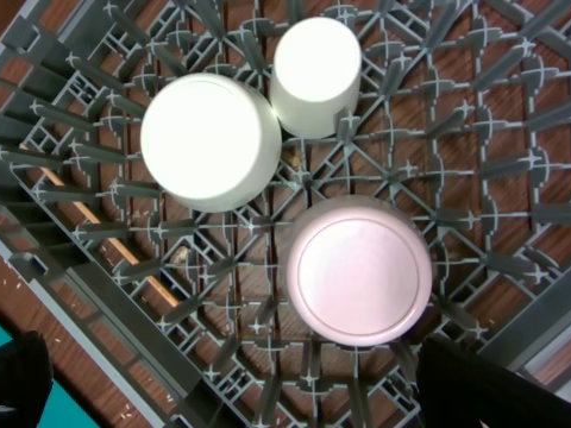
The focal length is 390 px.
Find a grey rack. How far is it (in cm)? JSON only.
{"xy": [194, 342], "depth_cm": 38.4}
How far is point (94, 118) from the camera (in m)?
0.410
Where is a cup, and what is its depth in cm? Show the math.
Pixel: (358, 260)
Edges: (288, 255), (431, 287)
Apparent size = sqrt((431 - 288)^2 + (287 - 255)^2) = 147 px
True size ≈ 9.9 cm
Depth = focal length * true size / apparent size = 390 * 9.9 / 147 = 26.3 cm
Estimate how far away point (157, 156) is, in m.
0.305
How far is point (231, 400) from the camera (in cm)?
37.5
